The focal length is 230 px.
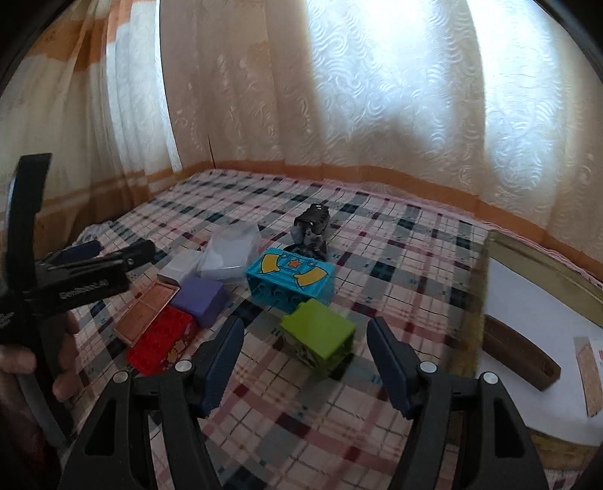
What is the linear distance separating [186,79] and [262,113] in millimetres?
250

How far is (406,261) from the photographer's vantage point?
9.06 inches

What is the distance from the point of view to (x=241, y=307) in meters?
0.193

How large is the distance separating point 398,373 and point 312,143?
1.289 feet

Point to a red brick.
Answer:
(162, 339)

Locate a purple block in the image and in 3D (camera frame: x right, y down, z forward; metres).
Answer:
(200, 298), at (-0.086, 0.032, 0.177)

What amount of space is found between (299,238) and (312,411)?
0.142 meters

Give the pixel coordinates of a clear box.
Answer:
[234, 249]

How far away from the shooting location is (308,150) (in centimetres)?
39.0

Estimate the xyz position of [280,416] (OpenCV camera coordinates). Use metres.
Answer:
(-0.015, 0.098, 0.120)

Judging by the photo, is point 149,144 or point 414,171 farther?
point 149,144

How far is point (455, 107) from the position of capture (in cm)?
21.2

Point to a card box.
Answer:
(590, 377)

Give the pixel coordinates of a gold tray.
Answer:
[528,256]

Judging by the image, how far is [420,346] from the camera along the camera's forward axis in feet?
0.499

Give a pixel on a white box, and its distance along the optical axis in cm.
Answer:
(179,270), 20.6 cm

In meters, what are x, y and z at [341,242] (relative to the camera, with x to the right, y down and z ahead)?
(0.043, -0.020, 0.263)

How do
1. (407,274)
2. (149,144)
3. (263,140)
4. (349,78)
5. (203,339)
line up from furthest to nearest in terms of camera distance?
(149,144) > (263,140) > (349,78) > (407,274) > (203,339)

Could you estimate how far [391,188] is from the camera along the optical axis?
37.2cm

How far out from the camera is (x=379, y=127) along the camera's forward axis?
326mm

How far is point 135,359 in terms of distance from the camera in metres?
0.128

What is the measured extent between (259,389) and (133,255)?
0.433 feet

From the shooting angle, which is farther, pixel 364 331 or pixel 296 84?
pixel 296 84
